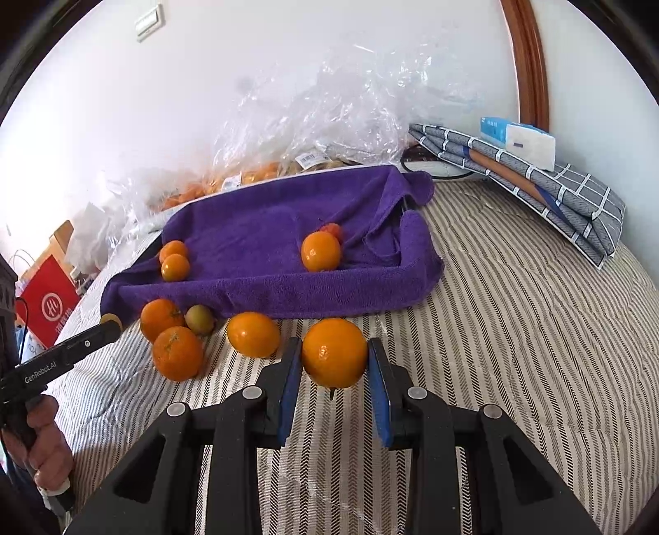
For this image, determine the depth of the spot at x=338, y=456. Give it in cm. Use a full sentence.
The range from the camera to the spot at x=338, y=456 is 10.6 centimeters.

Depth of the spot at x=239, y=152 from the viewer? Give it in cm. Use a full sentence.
The camera sees the spot at x=239, y=152 at a depth of 42.9 centimeters.

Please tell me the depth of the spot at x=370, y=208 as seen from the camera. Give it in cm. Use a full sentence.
The camera sees the spot at x=370, y=208 at a depth of 26.3 centimeters.

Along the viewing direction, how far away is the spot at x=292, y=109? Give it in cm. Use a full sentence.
The spot at x=292, y=109 appears at a camera distance of 38.7 centimeters.

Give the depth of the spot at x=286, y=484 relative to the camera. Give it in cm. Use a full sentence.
The camera sees the spot at x=286, y=484 at a depth of 9.7 centimeters.

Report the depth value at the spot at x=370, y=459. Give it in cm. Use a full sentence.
The spot at x=370, y=459 has a depth from the camera of 10.2 centimeters.

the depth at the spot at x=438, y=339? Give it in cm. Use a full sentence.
The distance from the camera to the spot at x=438, y=339 is 14.8 centimeters.

